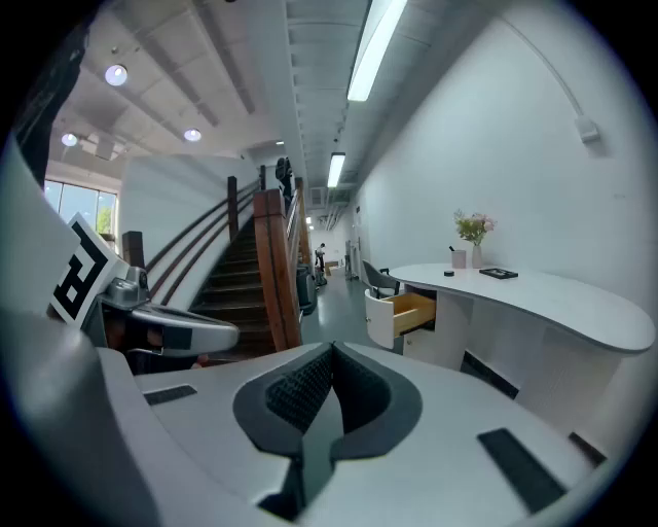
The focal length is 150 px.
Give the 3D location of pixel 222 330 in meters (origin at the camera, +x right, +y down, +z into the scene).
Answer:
(-0.106, 0.065, 0.124)

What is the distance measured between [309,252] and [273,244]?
2.226 m

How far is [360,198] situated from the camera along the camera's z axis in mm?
3398

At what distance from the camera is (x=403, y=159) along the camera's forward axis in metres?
1.531

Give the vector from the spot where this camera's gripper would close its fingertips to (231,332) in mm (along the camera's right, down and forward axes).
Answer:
(-94, 17, 26)

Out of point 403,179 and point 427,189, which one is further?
point 403,179

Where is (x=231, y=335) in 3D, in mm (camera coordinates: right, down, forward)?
(-101, 72, 131)

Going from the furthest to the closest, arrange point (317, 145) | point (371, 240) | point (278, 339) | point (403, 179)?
point (371, 240) > point (317, 145) > point (403, 179) > point (278, 339)

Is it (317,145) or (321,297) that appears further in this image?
(321,297)

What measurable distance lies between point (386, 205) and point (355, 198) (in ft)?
5.932

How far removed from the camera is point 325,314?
2.252m

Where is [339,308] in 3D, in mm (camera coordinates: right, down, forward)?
(112, 730, 2438)

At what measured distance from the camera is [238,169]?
10.219 feet

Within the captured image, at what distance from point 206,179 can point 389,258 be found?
3305mm

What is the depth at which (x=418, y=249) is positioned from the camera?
4.953ft

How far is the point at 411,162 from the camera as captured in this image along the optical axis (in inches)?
54.86

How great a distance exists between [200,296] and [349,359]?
94.51 inches

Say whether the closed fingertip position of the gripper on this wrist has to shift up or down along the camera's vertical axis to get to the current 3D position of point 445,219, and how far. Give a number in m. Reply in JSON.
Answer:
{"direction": "up", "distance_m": 0.405}

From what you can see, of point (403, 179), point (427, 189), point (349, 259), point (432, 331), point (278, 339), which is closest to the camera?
point (432, 331)

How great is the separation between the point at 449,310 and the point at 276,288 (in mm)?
945

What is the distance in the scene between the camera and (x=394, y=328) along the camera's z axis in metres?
0.640

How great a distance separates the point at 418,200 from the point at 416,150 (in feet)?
1.704

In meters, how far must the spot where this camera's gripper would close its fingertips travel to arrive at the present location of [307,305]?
2.270

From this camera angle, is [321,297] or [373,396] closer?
[373,396]

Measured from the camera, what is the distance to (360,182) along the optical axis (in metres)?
3.260

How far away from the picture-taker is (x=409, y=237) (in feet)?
5.441

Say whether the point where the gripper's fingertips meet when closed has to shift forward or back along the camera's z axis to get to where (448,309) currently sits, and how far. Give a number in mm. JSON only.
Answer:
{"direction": "forward", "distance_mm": 537}
